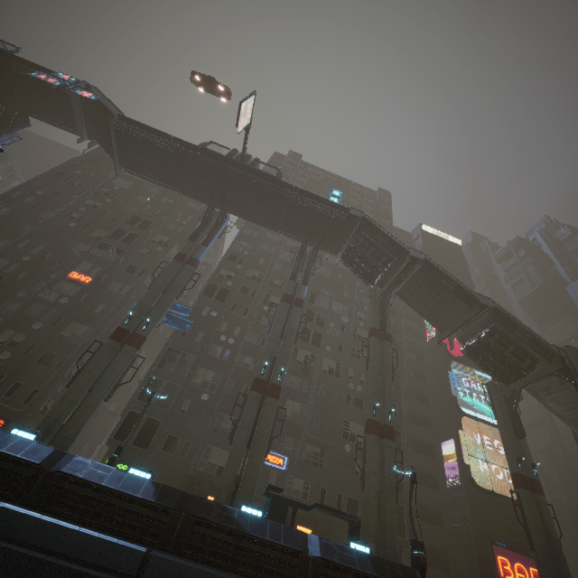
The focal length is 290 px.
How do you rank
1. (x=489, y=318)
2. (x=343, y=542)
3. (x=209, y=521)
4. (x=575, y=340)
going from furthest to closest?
(x=575, y=340)
(x=489, y=318)
(x=343, y=542)
(x=209, y=521)

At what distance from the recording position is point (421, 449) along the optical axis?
31.9 meters

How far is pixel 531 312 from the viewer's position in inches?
2394

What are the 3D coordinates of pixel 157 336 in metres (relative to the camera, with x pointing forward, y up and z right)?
(39.88, -6.54, -18.13)

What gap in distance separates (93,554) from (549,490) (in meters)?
63.0

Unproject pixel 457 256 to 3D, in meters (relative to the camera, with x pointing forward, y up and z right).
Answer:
(54.94, 6.09, 32.02)

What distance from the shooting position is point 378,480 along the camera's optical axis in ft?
63.8

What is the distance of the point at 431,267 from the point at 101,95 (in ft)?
122

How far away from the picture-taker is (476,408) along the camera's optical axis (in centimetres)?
3291

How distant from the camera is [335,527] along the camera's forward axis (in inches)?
897

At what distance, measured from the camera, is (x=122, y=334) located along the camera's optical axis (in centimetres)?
2059

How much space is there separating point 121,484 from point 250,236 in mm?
31726

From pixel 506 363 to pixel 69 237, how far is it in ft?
147

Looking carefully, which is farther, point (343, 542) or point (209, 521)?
point (343, 542)

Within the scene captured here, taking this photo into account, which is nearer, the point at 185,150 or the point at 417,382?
the point at 185,150

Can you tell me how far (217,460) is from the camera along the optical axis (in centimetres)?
2342

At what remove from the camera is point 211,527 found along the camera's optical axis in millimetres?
12664

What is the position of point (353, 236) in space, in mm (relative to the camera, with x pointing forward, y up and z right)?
(30047, 5493, 6714)

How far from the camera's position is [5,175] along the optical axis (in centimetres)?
6197

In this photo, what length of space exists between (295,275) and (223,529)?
2090 centimetres

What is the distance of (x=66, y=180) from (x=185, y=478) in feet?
124

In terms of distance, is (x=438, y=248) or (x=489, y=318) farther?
(x=438, y=248)

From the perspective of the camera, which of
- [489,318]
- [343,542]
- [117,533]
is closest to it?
[117,533]
